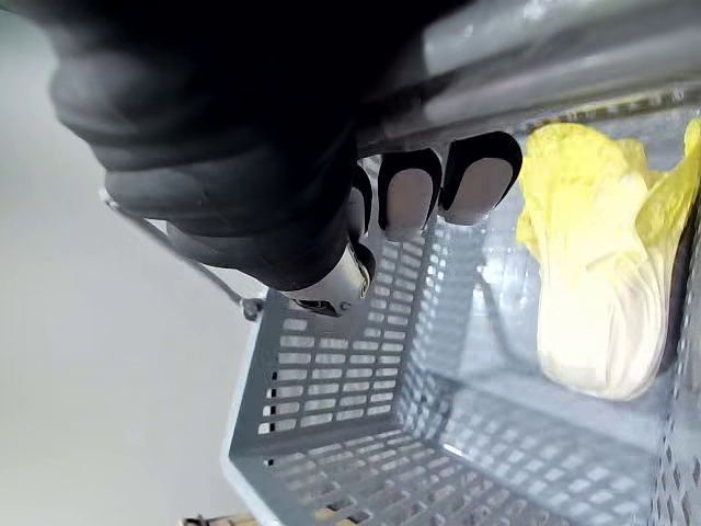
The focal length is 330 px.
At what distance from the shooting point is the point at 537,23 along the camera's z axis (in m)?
0.046

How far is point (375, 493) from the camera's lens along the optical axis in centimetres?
23.2

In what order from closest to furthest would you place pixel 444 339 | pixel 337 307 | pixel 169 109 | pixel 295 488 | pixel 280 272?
pixel 169 109
pixel 280 272
pixel 337 307
pixel 295 488
pixel 444 339

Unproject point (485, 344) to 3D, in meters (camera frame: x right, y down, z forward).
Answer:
(0.135, 0.067, 0.307)

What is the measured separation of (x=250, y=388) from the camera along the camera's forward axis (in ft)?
0.842

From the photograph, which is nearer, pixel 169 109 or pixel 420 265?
pixel 169 109

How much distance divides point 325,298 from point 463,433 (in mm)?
260

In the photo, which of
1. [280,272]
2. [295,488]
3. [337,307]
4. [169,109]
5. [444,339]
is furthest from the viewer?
[444,339]

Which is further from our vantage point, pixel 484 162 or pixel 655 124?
pixel 655 124

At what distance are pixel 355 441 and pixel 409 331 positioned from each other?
0.398ft

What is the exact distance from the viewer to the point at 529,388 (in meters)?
0.274

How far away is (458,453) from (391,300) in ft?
0.494

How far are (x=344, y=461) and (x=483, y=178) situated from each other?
253 millimetres

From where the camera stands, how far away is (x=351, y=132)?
0.062 m

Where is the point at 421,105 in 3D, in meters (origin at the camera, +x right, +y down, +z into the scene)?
(0.015, -0.031, 0.061)

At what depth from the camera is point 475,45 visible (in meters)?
0.051

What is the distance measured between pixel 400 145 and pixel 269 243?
3.6cm

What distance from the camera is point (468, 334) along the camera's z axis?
1.048 feet

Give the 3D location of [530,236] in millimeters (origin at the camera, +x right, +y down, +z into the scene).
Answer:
(151, -29, 263)

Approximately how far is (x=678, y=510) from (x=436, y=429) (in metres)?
0.178

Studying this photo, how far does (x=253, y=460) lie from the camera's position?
24.9 centimetres

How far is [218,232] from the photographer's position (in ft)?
0.222

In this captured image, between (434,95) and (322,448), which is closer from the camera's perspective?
(434,95)
